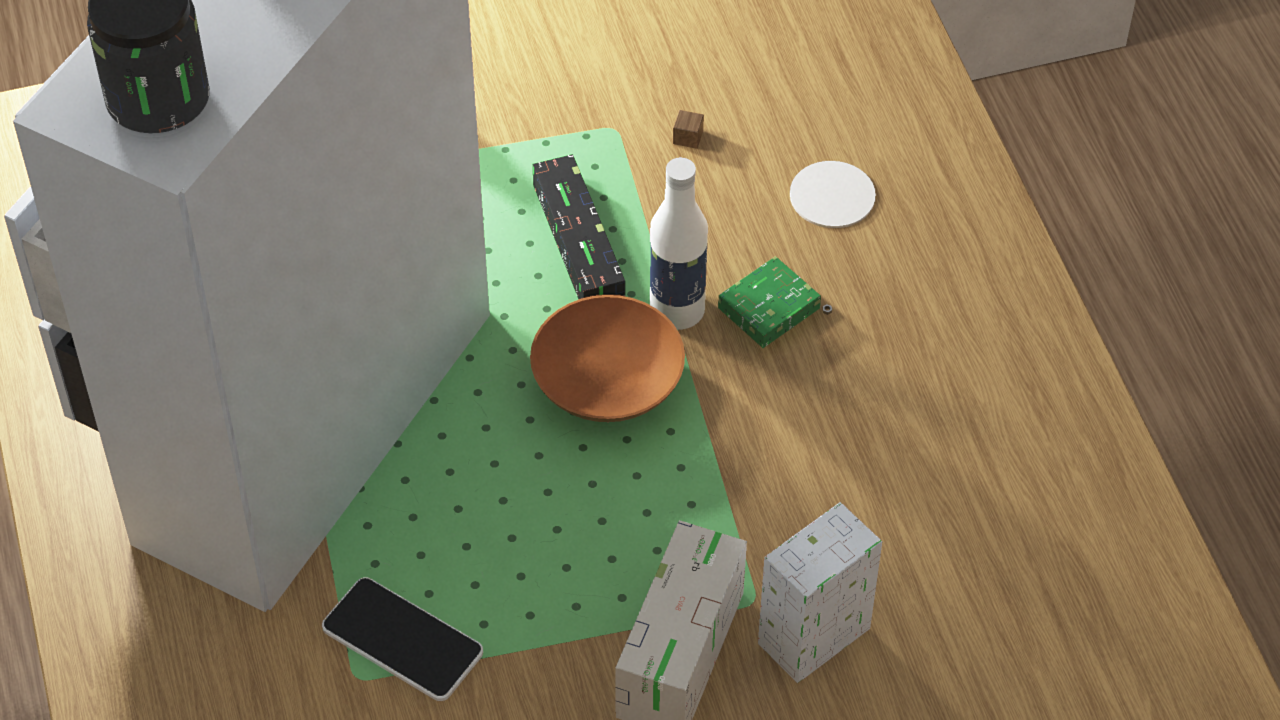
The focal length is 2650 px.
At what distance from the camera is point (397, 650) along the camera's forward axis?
8.583ft

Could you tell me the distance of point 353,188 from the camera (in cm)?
242.7

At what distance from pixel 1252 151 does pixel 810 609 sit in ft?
5.715

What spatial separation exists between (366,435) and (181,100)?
624 millimetres

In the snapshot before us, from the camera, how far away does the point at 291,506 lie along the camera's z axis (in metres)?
2.595

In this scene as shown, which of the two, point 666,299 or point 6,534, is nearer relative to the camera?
point 666,299

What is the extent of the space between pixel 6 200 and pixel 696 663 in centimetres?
101.1

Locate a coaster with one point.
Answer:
[832, 194]

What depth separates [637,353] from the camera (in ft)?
9.323

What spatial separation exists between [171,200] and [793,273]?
0.919 metres

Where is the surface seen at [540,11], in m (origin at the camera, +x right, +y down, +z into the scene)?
(-0.119, -0.415, 3.153)

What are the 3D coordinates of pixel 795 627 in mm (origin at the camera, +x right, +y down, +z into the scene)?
(149, 256, 2534)

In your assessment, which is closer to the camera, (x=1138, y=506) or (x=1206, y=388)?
(x=1138, y=506)

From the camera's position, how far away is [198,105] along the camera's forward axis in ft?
7.129

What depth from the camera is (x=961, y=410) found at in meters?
2.804

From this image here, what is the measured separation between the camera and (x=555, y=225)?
2913mm

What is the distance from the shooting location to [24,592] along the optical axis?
3500mm

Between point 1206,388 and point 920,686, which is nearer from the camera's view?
point 920,686
